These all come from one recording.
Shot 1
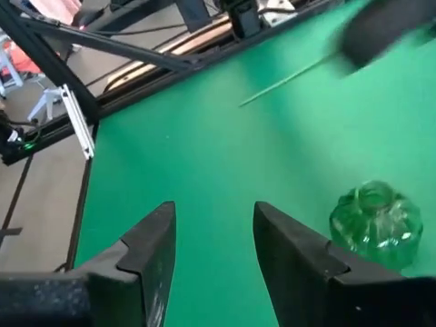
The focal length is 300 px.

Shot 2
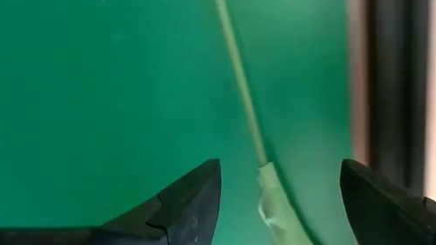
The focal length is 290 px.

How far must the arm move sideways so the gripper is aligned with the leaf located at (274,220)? 0.001 meters to the left
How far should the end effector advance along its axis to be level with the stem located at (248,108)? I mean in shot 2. 0.036 meters
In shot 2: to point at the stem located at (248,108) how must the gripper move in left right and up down 0.014 meters to the left, then 0.014 meters up
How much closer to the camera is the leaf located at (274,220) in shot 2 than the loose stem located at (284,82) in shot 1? 0.309 meters
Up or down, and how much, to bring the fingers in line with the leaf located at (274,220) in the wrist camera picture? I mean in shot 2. 0.042 meters down
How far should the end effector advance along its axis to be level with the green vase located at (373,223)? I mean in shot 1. 0.099 meters
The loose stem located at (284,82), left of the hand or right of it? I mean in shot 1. right
